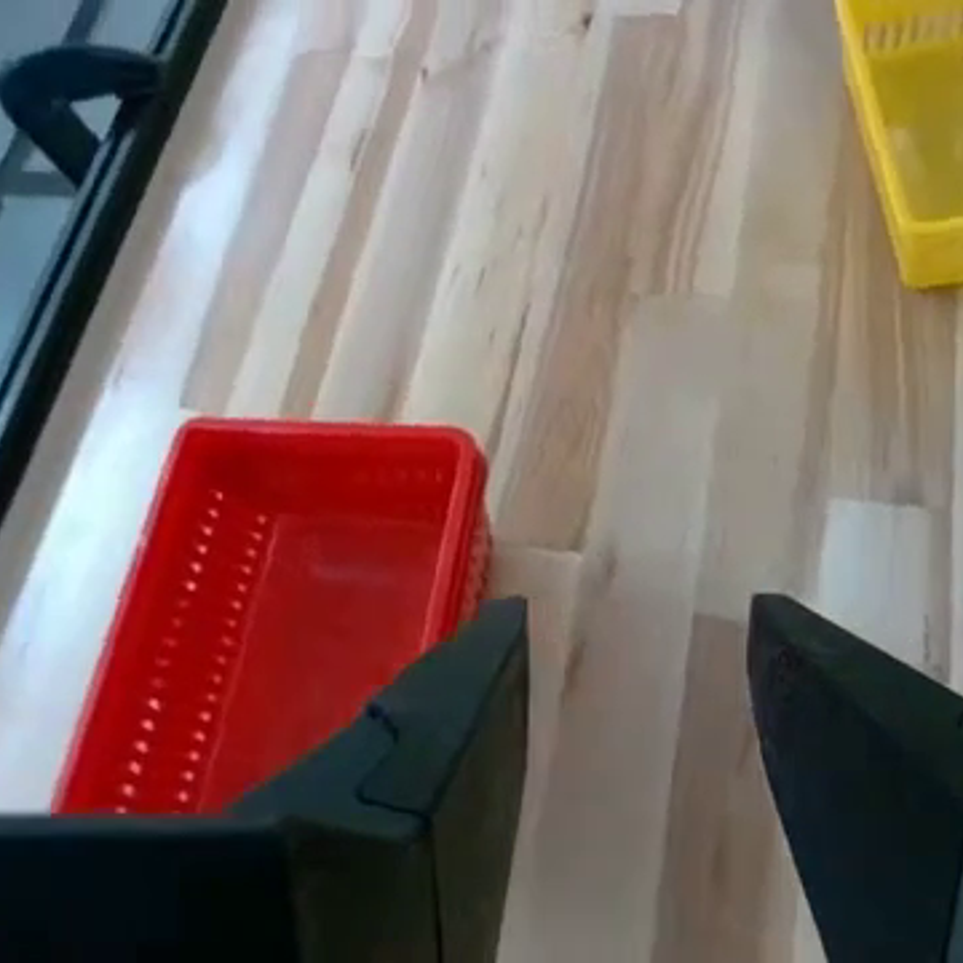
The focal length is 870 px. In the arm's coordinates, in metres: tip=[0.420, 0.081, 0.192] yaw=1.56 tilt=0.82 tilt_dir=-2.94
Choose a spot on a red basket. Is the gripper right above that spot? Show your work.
Red basket: pixel (306, 579)
Where the gripper would land: (735, 805)
Error right in the picture: about -0.161 m
Error up in the picture: about 0.086 m
Picture right, in the arm's axes = (cos(yaw), sin(yaw)) = (cos(1.56), sin(1.56)) = (0.011, 1.000)
Picture up, in the arm's axes = (-sin(yaw), cos(yaw)) = (-1.000, 0.011)
Move = error right * picture right + error up * picture up = -0.161 * (0.011, 1.000) + 0.086 * (-1.000, 0.011) = (-0.088, -0.160) m
Target = tip + move = (0.420, 0.081) + (-0.088, -0.160) = (0.332, -0.079) m
Distance to move = sqrt((-0.088)^2 + (-0.160)^2) = 0.183 m
Lined up (within 0.02 m)? 0.183 >= 0.02, so no
